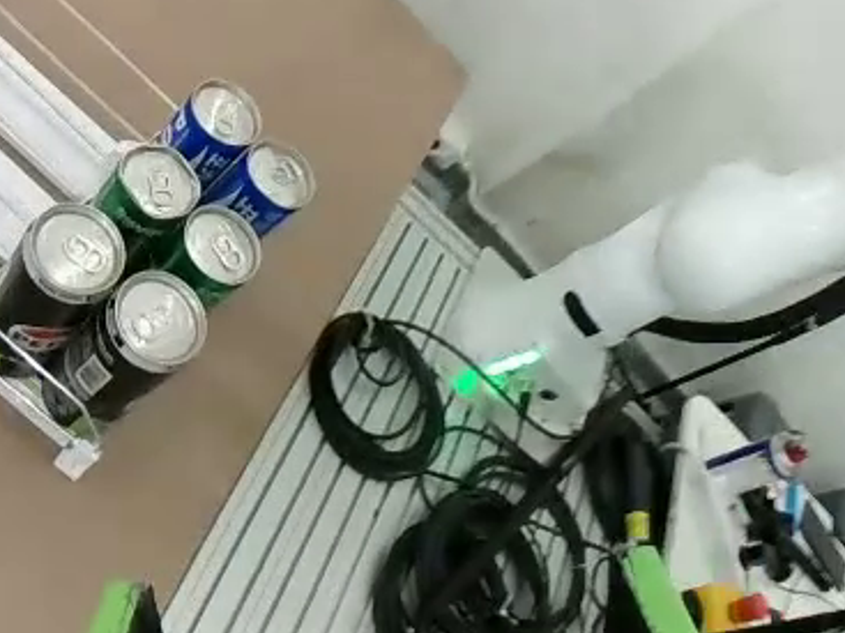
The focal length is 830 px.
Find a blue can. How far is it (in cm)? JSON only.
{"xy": [265, 187], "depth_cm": 52.2}
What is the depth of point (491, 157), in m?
2.176
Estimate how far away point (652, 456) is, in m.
1.145
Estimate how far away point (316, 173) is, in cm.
76.5
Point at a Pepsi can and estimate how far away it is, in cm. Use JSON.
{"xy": [215, 125], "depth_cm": 51.3}
